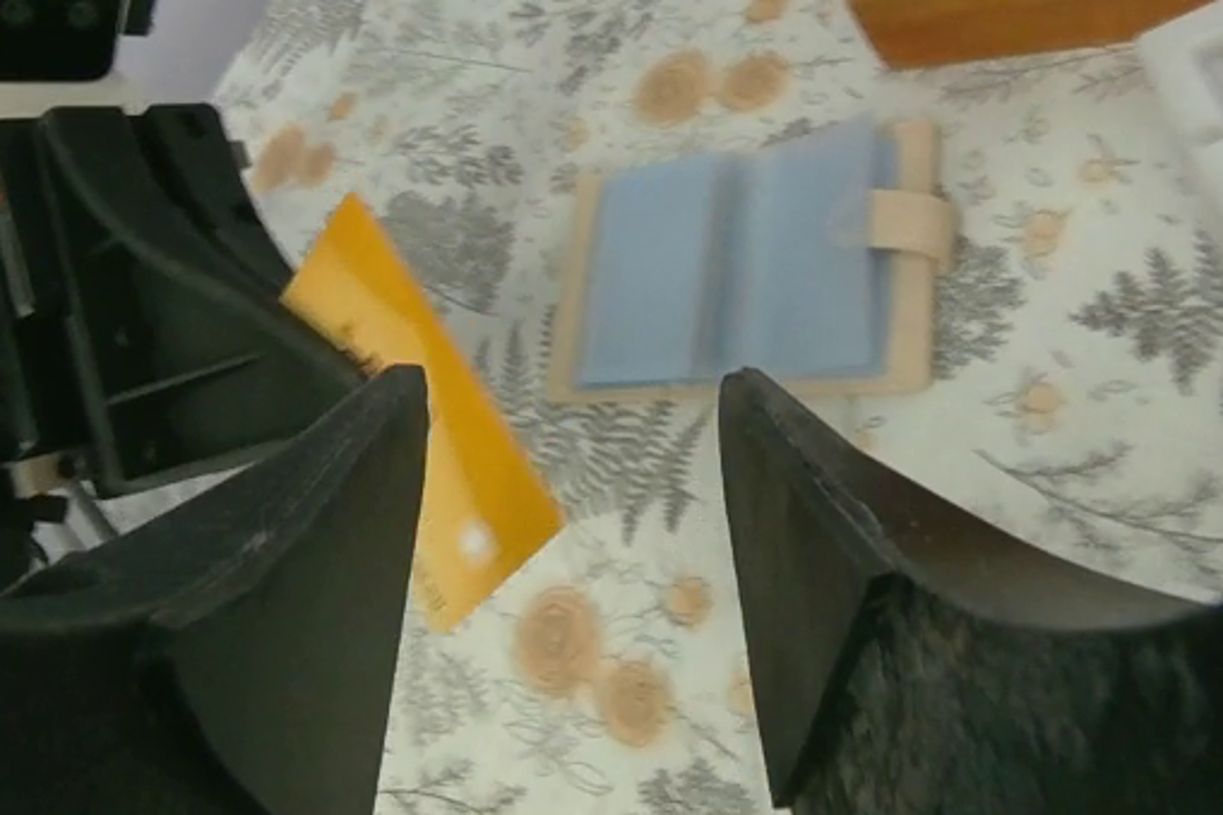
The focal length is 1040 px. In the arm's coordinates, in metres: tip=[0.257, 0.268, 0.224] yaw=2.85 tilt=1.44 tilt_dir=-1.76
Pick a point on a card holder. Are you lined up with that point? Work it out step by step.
Card holder: at (755, 260)
Where the gripper would land if lowered straight down: (1005, 631)
Offset right in the image ≈ -0.059 m
Offset up in the image ≈ 0.137 m
Image right, in the arm's axes = (cos(yaw), sin(yaw)) = (cos(2.85), sin(2.85)) = (-0.958, 0.287)
Image up, in the arm's axes = (-sin(yaw), cos(yaw)) = (-0.287, -0.958)
Move = offset right · image right + offset up · image up = -0.059 · (-0.958, 0.287) + 0.137 · (-0.287, -0.958) = (0.017, -0.148) m
New position = tip + move = (0.257, 0.268) + (0.017, -0.148) = (0.274, 0.120) m
Length of the move = √(0.017² + (-0.148)²) = 0.149 m
Lined up (within 0.02 m)? 0.149 ≥ 0.02, so no
